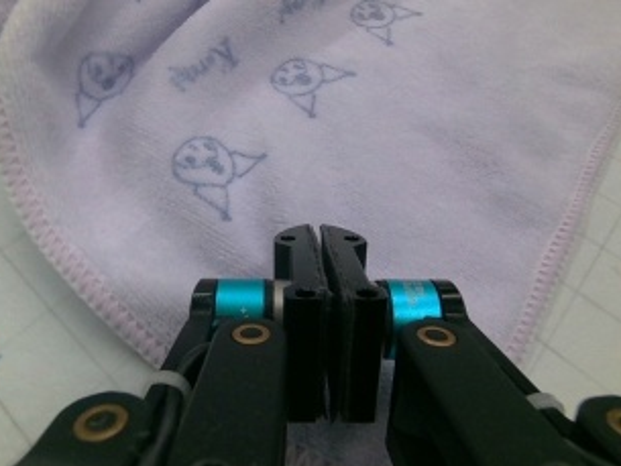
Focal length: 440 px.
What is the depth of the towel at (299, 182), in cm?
12.3
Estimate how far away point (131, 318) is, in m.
0.09
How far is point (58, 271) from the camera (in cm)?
10.1
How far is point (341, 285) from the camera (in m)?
0.08
